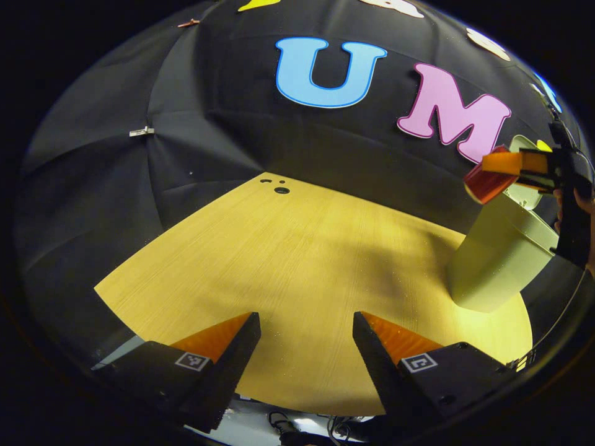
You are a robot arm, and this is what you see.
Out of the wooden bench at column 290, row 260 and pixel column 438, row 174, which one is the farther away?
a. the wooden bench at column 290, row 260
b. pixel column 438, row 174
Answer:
b. pixel column 438, row 174
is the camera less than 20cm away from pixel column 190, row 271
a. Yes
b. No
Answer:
b. No
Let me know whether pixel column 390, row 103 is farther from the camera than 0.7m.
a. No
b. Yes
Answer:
a. No
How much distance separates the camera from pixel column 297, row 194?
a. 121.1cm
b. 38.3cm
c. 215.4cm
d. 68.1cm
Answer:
d. 68.1cm
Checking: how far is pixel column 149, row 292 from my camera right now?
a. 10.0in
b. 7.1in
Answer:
a. 10.0in
